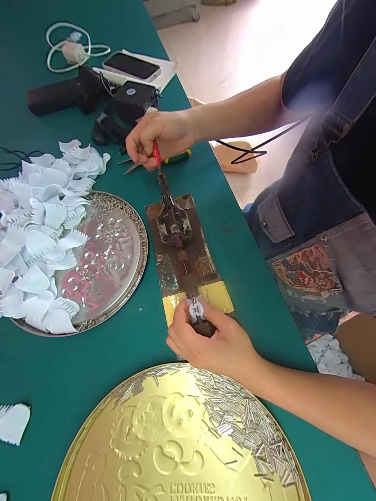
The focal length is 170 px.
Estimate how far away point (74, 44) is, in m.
0.512
